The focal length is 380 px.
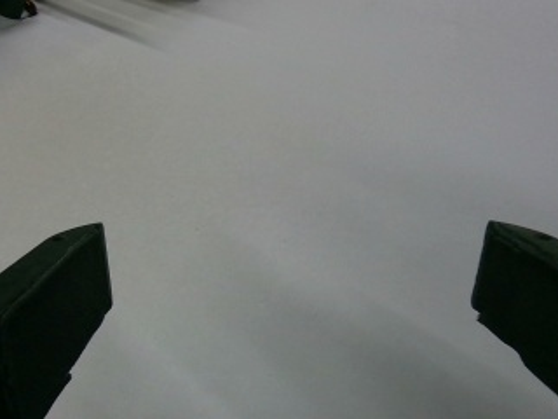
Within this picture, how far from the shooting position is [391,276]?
0.454 feet

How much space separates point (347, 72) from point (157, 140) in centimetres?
11.2

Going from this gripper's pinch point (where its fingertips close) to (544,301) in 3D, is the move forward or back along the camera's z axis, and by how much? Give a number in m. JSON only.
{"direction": "back", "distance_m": 0.040}

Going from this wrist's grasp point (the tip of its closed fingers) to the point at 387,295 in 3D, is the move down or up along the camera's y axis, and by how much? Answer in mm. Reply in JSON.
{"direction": "down", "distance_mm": 24}

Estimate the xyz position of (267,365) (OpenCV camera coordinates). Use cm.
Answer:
(-0.4, 5.1, 12.3)

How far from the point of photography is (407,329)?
127 mm

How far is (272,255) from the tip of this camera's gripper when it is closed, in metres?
0.037

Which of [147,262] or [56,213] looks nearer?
[147,262]

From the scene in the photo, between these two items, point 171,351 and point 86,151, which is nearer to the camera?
point 171,351

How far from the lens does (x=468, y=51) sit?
21.6 centimetres

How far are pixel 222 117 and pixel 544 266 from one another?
16.3 centimetres

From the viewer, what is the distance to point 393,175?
16.7 cm

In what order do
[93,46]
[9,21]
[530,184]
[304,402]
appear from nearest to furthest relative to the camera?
[304,402]
[530,184]
[93,46]
[9,21]

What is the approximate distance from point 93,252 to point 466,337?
11.3cm

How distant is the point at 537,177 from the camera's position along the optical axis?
16.0 centimetres

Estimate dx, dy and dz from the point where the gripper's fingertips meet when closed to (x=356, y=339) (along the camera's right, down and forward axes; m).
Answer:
(0.023, 0.036, 0.013)

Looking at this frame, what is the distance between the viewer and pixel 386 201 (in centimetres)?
15.9

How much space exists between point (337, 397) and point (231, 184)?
0.097 m

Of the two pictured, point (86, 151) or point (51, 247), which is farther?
point (86, 151)

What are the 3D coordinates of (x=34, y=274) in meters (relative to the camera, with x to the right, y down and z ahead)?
(-0.044, 0.012, 0.064)

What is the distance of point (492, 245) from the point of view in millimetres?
83

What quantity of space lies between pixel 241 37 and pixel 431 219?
0.176 m

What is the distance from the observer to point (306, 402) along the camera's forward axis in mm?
115

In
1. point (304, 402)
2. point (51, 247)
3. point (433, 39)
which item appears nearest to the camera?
point (51, 247)

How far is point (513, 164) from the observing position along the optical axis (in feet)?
0.540

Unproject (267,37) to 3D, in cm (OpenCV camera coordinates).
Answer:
(-0.8, -11.2, 24.7)

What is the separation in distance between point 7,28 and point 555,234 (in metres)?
0.398
